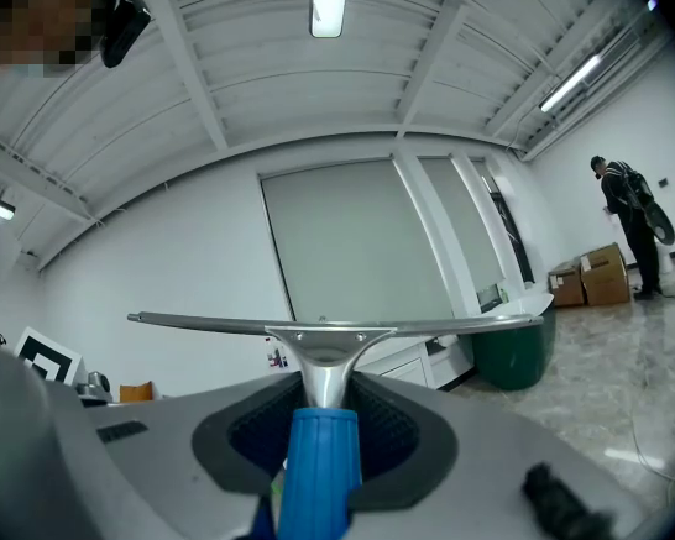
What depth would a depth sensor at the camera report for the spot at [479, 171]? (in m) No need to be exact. 2.4
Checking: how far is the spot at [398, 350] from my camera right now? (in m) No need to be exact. 0.9
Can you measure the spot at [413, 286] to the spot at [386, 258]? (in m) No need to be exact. 0.4
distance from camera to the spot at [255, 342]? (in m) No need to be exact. 1.3
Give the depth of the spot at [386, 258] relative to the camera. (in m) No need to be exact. 1.8
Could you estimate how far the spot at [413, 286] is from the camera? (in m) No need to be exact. 1.8
